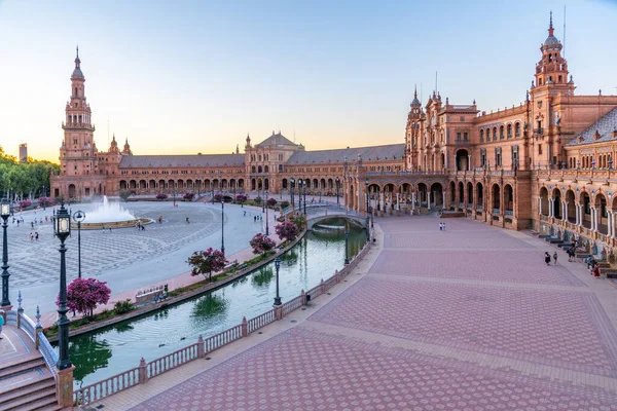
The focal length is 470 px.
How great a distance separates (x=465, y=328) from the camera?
850 inches

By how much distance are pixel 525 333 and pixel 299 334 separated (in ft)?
32.9

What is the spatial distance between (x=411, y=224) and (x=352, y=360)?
151 feet

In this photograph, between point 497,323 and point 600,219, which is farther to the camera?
point 600,219

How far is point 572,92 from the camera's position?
58.6m

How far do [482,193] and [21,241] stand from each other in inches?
2432

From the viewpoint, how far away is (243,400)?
1504 centimetres

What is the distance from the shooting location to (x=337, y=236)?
63250mm

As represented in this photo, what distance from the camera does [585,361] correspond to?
17750 mm

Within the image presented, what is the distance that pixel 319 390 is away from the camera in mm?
15617

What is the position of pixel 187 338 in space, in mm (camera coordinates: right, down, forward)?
(-6343, 6991, 24703)

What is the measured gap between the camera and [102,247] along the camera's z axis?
166 ft

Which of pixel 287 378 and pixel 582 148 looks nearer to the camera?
pixel 287 378

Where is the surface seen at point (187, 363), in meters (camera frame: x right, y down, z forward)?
(-4.68, 6.11, 18.22)

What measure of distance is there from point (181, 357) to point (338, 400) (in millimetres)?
6715

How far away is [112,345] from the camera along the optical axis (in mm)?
23906

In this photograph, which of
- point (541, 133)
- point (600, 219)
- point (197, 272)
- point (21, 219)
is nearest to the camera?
point (197, 272)

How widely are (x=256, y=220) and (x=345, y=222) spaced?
46.9 feet

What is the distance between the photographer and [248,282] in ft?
123

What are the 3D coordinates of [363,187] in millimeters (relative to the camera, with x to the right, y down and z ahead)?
(8863, -2899, 75812)

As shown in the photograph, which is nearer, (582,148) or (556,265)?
(556,265)

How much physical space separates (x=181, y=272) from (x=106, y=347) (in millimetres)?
13839

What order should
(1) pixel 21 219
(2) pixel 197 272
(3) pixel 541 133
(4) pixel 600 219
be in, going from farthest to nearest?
(1) pixel 21 219
(3) pixel 541 133
(4) pixel 600 219
(2) pixel 197 272
